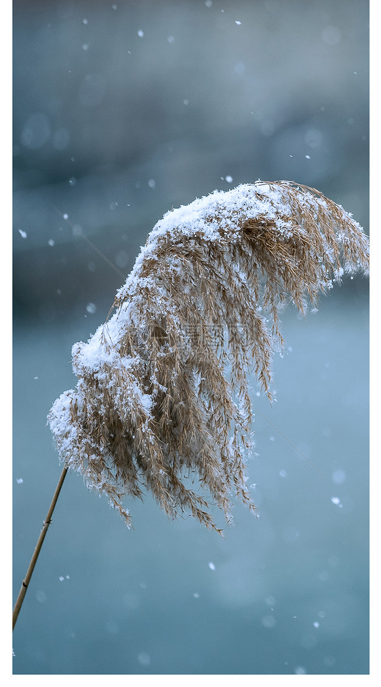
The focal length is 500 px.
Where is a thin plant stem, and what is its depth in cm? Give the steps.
Position in the image: (37, 549)
Edges: (12, 628), (66, 467)
Size in the image = √((66 − 12)² + (628 − 467)²) = 170 px
Real size ≈ 11.5 cm
Distance from the camera = focal length × real size / size in the image = 500 × 11.5 / 170 = 33.8 cm
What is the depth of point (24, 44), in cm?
46.3
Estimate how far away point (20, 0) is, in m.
0.449
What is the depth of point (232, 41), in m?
0.471
